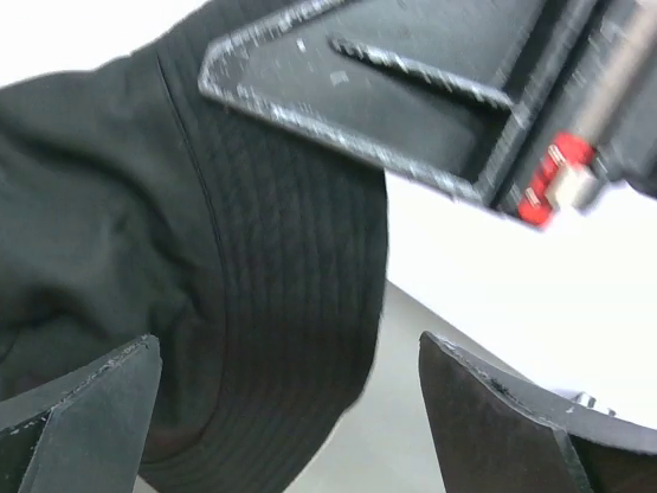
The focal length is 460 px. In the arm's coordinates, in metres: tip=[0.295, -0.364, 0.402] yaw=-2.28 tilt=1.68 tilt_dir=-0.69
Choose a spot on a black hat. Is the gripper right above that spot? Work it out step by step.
Black hat: pixel (84, 212)
Spot straight below the gripper: (280, 363)
Gap right in the picture ~ -0.073 m
Gap up in the picture ~ 0.034 m
Picture right, in the arm's axes = (cos(yaw), sin(yaw)) = (cos(-2.28), sin(-2.28)) = (-0.651, -0.759)
Picture up, in the arm's axes = (-sin(yaw), cos(yaw)) = (0.759, -0.651)
Move = gap right * picture right + gap up * picture up = -0.073 * (-0.651, -0.759) + 0.034 * (0.759, -0.651) = (0.073, 0.033) m
New position = tip + move = (0.295, -0.364) + (0.073, 0.033) = (0.368, -0.331) m
Distance to move = sqrt(0.073**2 + 0.033**2) = 0.080 m
Lined up (within 0.02 m)? 0.080 >= 0.02, so no
